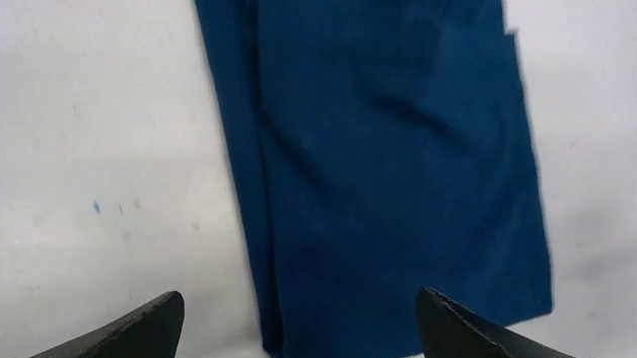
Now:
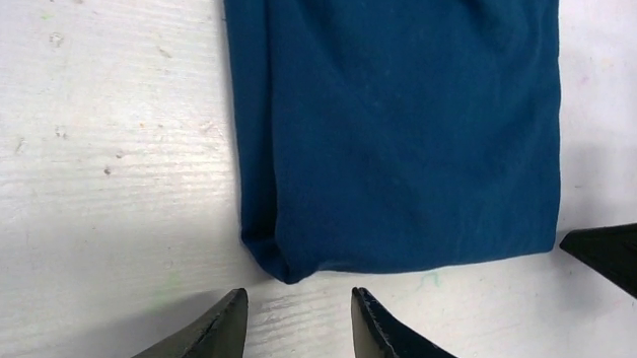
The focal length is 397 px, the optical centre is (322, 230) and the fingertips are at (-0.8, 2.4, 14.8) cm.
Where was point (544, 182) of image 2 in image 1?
[530, 256]
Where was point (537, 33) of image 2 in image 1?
[505, 130]
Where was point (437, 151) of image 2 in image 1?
[418, 256]
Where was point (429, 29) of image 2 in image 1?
[401, 155]
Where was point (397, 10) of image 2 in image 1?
[370, 149]
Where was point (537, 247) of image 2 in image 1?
[533, 314]
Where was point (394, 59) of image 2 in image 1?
[371, 188]
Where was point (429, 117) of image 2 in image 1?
[408, 229]
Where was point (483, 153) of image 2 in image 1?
[463, 248]
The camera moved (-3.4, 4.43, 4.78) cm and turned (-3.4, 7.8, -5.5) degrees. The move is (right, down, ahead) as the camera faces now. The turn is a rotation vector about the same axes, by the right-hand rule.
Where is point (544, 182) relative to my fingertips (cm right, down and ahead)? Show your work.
In image 1: (530, 256)
Lens distortion: small
Without the rotation = (530, 256) rotated by (3.4, -7.8, 5.5) degrees = (463, 248)
Disparity in x = 463 - 544 = -81 px
Pixels from centre = 463 - 322 = 141 px
Depth = (focal length * move right - pixels from centre * move ahead) / disparity = (397 * (-3.4) - 141 * 4.78) / (-81) = (-1349.8 - 673.98) / (-81) = -2023.78 / (-81) = 25.0 cm
Right of the camera: about 14.2 cm
Down from the camera: about -3.1 cm
From the fingertips = (right, down, depth) - fingertips = (14.2, -3.1, 25.0) - (-0.8, 2.4, 14.8) = (15.0, -5.5, 10.2) cm
If I closed now, would that point be between the fingertips? no
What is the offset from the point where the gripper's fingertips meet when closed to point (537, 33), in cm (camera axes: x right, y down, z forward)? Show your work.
In image 1: (505, 130)
Lens distortion: small
Without the rotation = (505, 130) rotated by (3.4, -7.8, 5.5) degrees = (455, 125)
Disparity in y = 125 - 33 = 92 px
Pixels from centre = 125 - 230 = -105 px
Depth = (focal length * move down - pixels from centre * move ahead) / disparity = (397 * 4.43 - (-105) * 4.78) / 92 = (1758.71 - (-501.9)) / 92 = 2260.61 / 92 = 24.6 cm
Right of the camera: about 13.5 cm
Down from the camera: about -12.4 cm
From the fingertips = (right, down, depth) - fingertips = (13.5, -12.4, 24.6) - (-0.8, 2.4, 14.8) = (14.3, -14.8, 9.8) cm
If I closed now, would that point be between the fingertips? no
